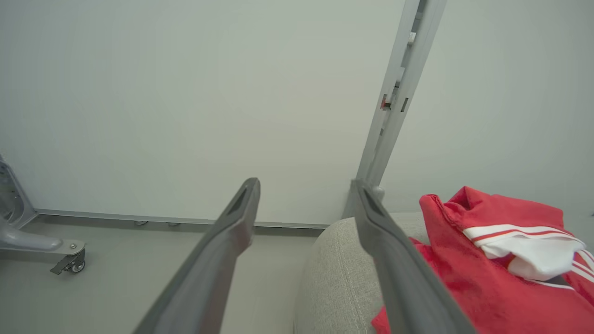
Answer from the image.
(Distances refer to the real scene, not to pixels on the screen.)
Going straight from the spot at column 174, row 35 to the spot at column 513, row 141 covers 89.6 centimeters.
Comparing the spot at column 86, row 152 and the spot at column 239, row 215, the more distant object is the spot at column 86, row 152.
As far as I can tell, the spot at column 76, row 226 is 70.0 centimeters from the camera.
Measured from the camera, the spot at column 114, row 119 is 52.6 centimeters away.
